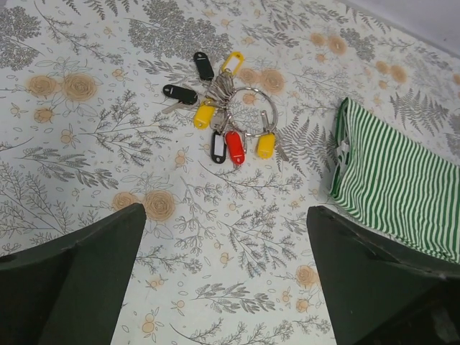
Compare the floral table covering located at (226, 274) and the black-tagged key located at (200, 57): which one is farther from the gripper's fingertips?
The black-tagged key.

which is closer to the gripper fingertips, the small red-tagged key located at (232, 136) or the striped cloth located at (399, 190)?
The small red-tagged key.

